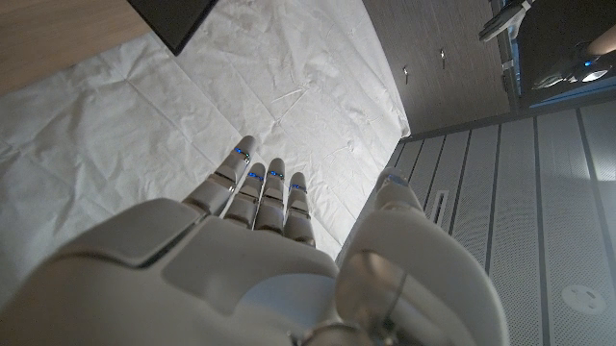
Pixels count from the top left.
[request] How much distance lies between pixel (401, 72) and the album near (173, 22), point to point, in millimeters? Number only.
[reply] 1994
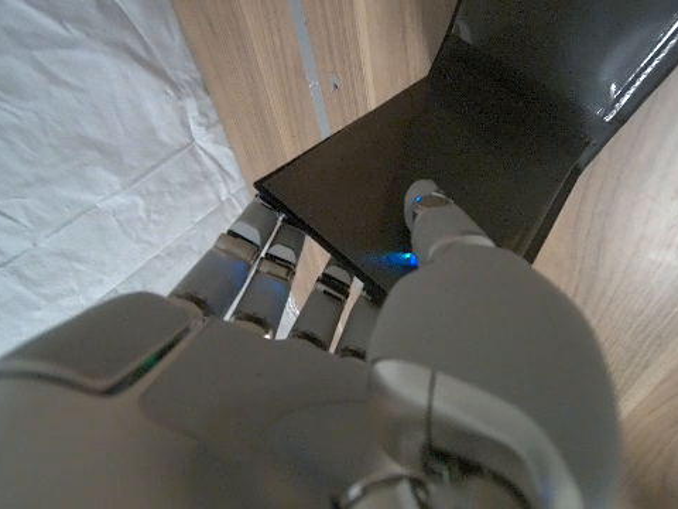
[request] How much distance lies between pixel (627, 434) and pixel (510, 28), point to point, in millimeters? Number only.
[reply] 374
